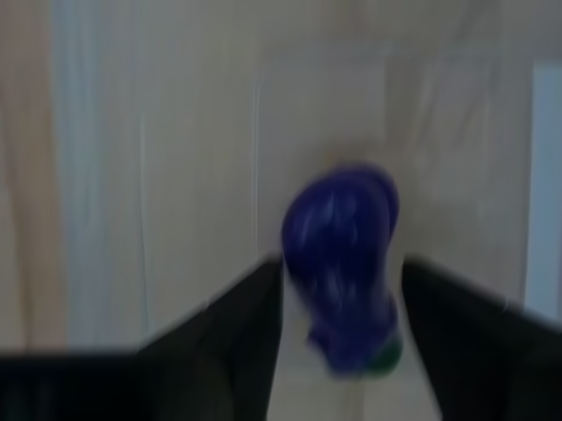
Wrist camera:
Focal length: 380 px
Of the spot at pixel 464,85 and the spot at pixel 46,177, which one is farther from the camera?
the spot at pixel 46,177
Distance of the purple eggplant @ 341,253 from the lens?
3.9 inches
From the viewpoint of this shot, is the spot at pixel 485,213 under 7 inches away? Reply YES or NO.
YES
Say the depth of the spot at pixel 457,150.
5.0 inches
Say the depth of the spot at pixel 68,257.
5.9 inches
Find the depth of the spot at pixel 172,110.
5.5 inches
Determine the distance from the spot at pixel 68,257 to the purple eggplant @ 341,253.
4.3 inches
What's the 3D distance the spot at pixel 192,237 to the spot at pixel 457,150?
3.9 inches
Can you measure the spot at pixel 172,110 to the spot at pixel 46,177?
2.2 inches
